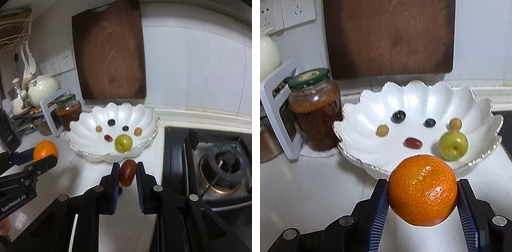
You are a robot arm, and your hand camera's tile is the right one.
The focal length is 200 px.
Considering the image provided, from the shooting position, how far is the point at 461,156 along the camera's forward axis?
0.291 m

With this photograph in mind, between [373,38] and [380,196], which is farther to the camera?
[373,38]

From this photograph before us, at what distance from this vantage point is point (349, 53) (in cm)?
40.0

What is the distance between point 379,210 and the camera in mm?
88

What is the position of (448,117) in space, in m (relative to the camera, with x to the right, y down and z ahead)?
(0.134, -0.018, 0.408)

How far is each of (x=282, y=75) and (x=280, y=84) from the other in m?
0.036

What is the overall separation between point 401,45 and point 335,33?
144 millimetres

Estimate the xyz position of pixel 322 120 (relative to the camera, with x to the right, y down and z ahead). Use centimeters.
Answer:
(-11.4, -1.1, 34.5)

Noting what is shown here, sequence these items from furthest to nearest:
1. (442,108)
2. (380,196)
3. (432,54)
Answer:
(442,108) > (432,54) > (380,196)

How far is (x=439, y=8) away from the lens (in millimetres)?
335

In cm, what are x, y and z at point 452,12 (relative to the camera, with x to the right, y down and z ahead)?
(12.3, -23.2, 33.5)

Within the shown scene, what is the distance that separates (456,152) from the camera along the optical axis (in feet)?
0.943

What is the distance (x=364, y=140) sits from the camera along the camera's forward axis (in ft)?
1.209

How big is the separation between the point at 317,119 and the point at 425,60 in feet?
0.813

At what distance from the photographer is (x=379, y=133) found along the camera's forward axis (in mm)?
384

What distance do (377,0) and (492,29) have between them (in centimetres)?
26.7

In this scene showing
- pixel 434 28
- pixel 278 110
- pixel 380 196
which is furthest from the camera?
pixel 434 28

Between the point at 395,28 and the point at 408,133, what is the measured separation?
8.52 inches

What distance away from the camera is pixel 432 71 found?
409mm

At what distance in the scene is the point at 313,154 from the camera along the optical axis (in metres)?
0.380

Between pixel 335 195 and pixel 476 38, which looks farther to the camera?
pixel 476 38

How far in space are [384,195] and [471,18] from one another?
42.6 cm

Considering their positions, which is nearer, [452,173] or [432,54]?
[452,173]
